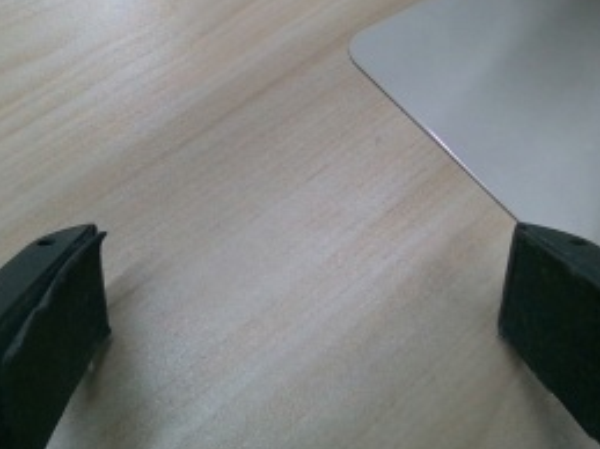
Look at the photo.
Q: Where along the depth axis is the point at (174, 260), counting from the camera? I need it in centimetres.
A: 10.9 cm
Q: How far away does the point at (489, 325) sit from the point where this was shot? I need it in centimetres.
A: 10.9 cm
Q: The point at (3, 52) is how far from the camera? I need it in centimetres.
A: 13.3 cm
